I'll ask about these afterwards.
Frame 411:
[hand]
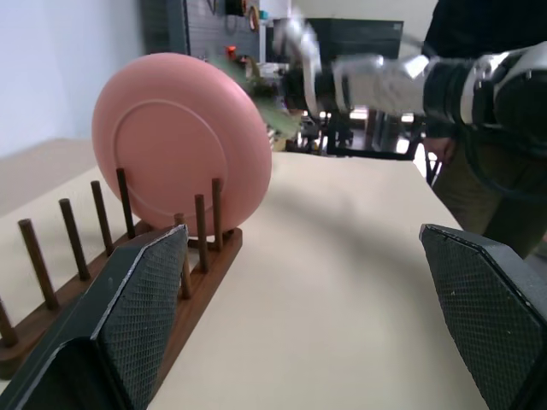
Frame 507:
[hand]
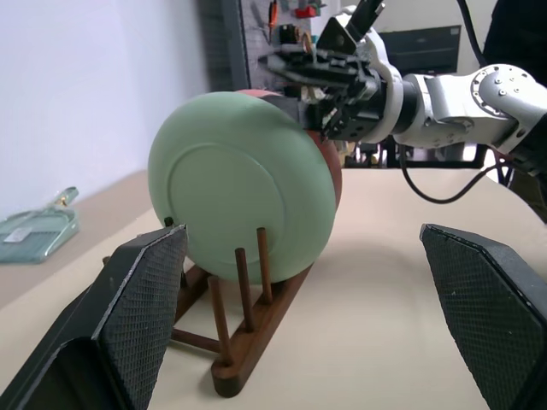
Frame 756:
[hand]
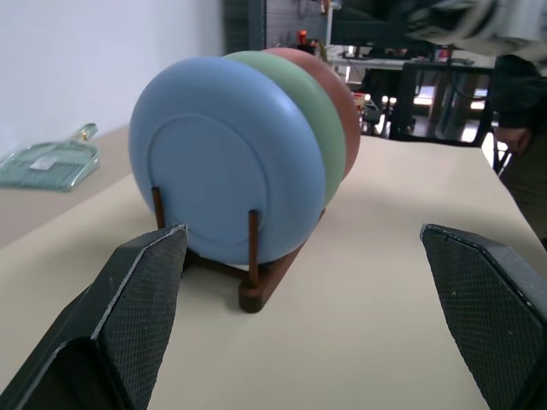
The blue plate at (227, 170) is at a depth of 26.1 cm.
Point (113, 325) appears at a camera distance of 5.9 cm.
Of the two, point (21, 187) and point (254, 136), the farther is point (21, 187).
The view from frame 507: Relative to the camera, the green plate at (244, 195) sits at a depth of 28.4 cm.
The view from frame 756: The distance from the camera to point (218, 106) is 24.1 cm.
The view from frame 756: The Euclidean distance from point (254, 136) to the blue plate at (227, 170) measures 3.7 cm.
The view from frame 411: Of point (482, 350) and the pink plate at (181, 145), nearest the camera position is point (482, 350).
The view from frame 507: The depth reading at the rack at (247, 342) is 27.3 cm.
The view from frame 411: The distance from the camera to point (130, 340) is 6.5 cm.
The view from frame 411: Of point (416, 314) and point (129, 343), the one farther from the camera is point (416, 314).
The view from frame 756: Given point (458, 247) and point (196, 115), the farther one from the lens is point (196, 115).
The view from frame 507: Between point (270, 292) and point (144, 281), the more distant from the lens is point (270, 292).
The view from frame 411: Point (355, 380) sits 23.6 cm from the camera.
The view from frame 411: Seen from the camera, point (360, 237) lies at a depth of 41.0 cm.
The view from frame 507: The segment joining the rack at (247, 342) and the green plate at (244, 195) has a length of 12.0 cm.
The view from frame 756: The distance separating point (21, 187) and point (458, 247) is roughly 61.8 cm.
